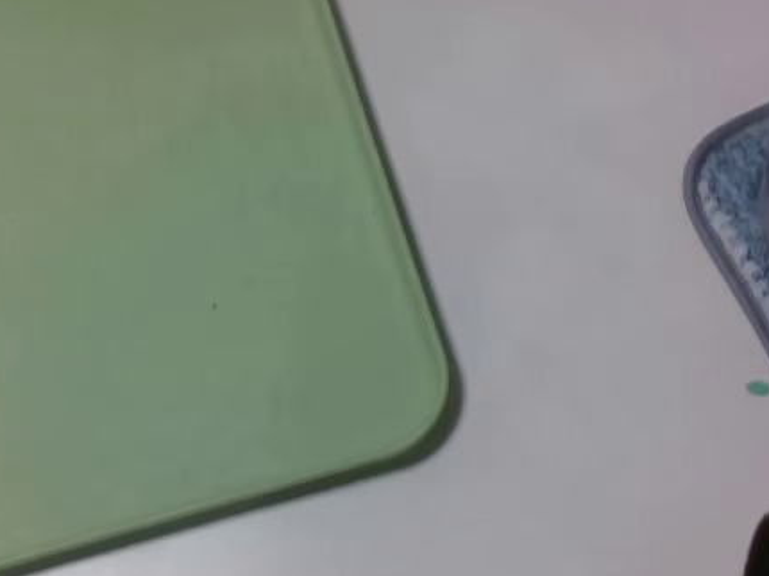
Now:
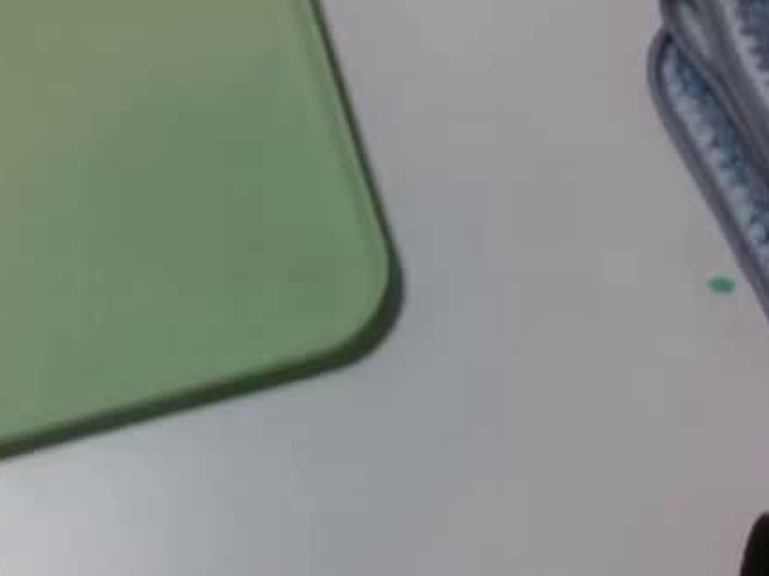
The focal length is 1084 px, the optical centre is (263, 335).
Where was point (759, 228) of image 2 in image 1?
out of view
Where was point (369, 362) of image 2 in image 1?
[434, 462]
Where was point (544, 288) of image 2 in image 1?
[593, 392]
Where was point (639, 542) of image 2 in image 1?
out of view
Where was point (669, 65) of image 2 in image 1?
[704, 183]
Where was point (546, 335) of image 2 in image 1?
[596, 436]
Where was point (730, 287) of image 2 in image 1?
[766, 389]
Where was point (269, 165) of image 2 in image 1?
[339, 281]
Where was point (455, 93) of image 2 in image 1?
[507, 211]
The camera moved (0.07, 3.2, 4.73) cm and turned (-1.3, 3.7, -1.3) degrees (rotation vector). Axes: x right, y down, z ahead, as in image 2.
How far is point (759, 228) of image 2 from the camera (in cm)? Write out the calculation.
Same point in image 1: out of view, so can't triangulate
Estimated depth ≈ 37.9 cm
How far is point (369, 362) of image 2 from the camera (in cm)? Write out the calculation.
Same point in image 1: (434, 462)
Lens distortion: small
With the camera's turn undone = (434, 462) rotated by (1.3, -3.7, 1.3) degrees = (360, 439)
Parallax in y = 439 − 362 = 77 px
Pixels from centre = 439 − 335 = 104 px
Depth = (focal length × move down − pixels from centre × move ahead) / parallax = (1084 × 3.2 − 104 × 4.73) / 77 = (3468.8 − 491.92) / 77 = 2976.88 / 77 = 38.7 cm
